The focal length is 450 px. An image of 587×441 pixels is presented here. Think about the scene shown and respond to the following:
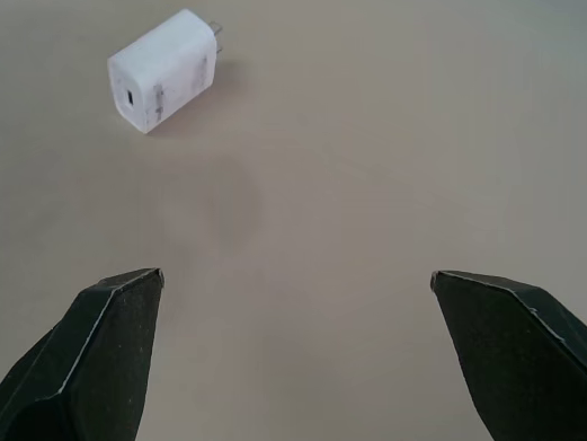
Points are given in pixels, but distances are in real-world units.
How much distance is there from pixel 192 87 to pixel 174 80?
0.018 m

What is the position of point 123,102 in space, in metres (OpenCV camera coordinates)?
(-0.081, -0.057, 0.210)

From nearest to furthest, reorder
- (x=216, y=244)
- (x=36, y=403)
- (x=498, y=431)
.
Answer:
(x=36, y=403) < (x=498, y=431) < (x=216, y=244)

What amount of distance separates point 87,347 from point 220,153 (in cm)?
18.0

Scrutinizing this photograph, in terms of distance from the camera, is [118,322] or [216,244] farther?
[216,244]

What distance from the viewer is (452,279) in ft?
0.315

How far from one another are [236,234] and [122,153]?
69mm

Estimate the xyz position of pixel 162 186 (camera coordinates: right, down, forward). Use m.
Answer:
(-0.064, -0.017, 0.215)

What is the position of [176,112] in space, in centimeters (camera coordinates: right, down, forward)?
(-6.3, -5.8, 23.6)

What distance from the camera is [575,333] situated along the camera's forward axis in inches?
2.67

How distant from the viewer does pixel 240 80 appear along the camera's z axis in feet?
0.846

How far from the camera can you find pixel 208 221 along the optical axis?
0.213 metres

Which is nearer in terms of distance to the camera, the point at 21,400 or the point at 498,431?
the point at 21,400

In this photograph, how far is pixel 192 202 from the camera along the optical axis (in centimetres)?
21.6

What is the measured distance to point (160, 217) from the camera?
207 mm

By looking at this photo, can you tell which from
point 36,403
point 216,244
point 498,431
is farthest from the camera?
point 216,244

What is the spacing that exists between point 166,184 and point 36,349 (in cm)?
16.1

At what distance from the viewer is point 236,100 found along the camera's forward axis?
0.251 m

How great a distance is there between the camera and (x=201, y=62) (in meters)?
0.218

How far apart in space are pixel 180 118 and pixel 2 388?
195 millimetres

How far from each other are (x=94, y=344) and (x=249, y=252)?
0.148m

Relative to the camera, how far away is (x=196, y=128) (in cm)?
23.5

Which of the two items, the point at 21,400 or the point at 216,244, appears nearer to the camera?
the point at 21,400
